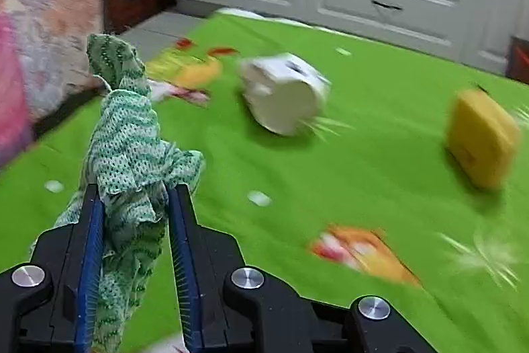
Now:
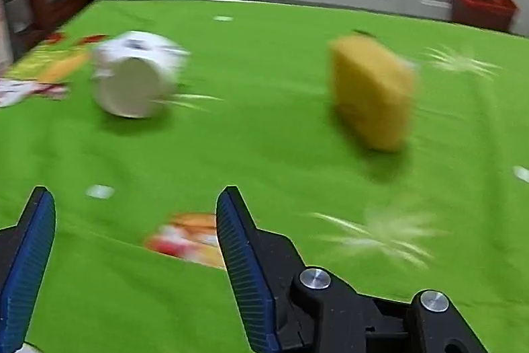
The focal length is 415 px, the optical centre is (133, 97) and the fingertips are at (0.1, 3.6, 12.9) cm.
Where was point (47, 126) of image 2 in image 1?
[198, 130]
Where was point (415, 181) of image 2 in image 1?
[508, 217]
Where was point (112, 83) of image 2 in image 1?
[267, 100]
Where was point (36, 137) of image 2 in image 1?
[187, 139]
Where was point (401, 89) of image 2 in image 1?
[510, 141]
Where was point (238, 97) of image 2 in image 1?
[368, 128]
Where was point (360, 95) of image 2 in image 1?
[477, 142]
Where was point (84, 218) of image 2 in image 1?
[247, 220]
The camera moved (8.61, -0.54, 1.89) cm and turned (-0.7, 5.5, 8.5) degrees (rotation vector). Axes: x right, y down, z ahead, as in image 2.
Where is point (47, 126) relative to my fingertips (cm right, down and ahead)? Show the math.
Same point in image 1: (198, 130)
Lens distortion: small
Without the rotation = (198, 130) rotated by (0.7, -5.5, -8.5) degrees = (162, 118)
Disparity in x = 162 − 47 = 115 px
Pixels from centre = 162 − 133 = 29 px
Depth = (focal length × move right − pixels from centre × move ahead) / disparity = (415 × 8.61 − 29 × 1.89) / 115 = (3573.15 − 54.81) / 115 = 3518.34 / 115 = 30.6 cm
Right of the camera = (x − centre x) × depth / focal length = (47 − 133) × 30.6 / 415 = -6.3 cm
Down from the camera = (y − centre y) × depth / focal length = (126 − 97) × 30.6 / 415 = 2.1 cm
Offset = (right, down, depth) − fingertips = (-6.3, 2.1, 30.6) − (0.1, 3.6, 12.9) = (-6.4, -1.5, 17.7) cm
Between the fingers? no
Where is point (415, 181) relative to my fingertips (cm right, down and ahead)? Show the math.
Same point in image 1: (508, 217)
Lens distortion: too large to triangulate
Estimated depth ≈ 19.4 cm
Right of the camera ≈ 16.2 cm
Down from the camera ≈ 4.8 cm
Offset = (right, down, depth) − fingertips = (16.2, 4.8, 19.4) − (0.1, 3.6, 12.9) = (16.1, 1.2, 6.5) cm
Between the fingers? no
